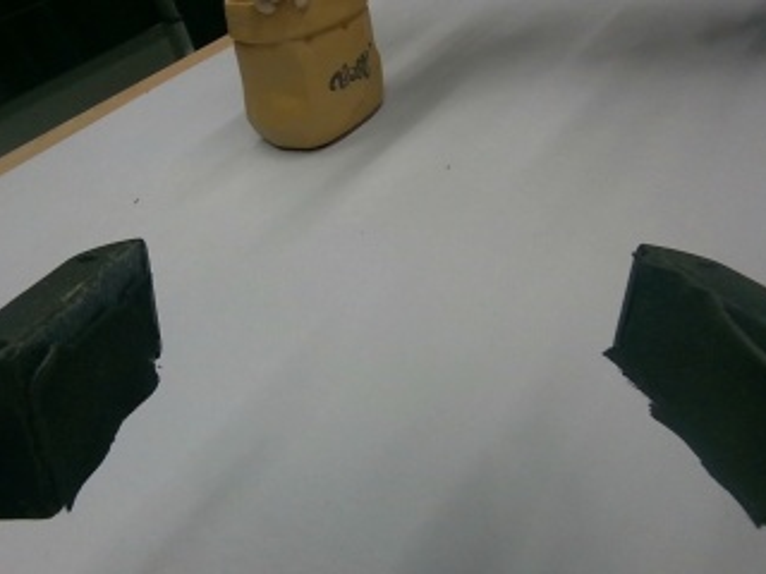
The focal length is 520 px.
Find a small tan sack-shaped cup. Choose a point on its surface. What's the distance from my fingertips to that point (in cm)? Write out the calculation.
Where the fingertips would meet: at (396, 316), depth ~ 11.2 cm
Small tan sack-shaped cup: at (309, 60), depth ~ 26.3 cm
Forward = object depth - fingertip depth = 26.3 - 11.2 = 15.1 cm
Right of the fingertips ~ -2.9 cm
Down from the fingertips ~ -12.1 cm
Distance = sqrt(forward**2 + right**2 + down**2) = sqrt(15.1**2 + (-2.9)**2 + (-12.1)**2) = 19.6 cm
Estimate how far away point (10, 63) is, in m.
1.442
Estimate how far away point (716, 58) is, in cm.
27.9
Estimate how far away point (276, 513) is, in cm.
14.6
